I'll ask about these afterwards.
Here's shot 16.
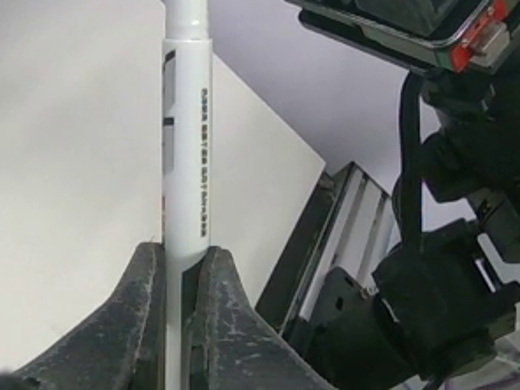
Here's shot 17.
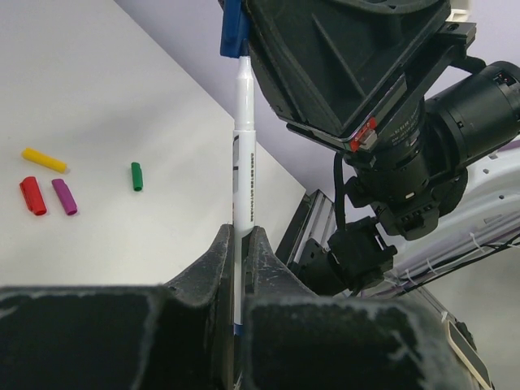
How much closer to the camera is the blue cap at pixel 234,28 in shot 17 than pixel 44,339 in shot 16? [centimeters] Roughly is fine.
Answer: 25
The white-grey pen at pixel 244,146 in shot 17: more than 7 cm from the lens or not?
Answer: yes
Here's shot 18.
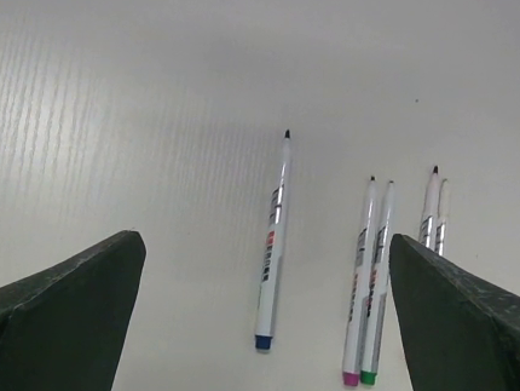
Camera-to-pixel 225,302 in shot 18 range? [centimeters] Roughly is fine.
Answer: 28
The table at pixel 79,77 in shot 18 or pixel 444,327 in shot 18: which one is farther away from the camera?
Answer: table at pixel 79,77 in shot 18
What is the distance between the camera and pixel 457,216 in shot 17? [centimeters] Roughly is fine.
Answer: 40
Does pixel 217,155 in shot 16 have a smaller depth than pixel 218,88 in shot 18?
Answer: no
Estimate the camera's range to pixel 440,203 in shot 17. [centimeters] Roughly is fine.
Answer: 28
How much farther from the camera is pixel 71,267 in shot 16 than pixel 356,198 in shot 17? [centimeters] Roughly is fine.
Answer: 12
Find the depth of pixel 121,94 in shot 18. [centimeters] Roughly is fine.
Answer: 28
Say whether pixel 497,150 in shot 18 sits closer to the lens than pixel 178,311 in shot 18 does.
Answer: no
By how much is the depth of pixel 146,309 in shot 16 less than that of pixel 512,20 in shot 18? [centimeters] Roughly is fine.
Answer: 27
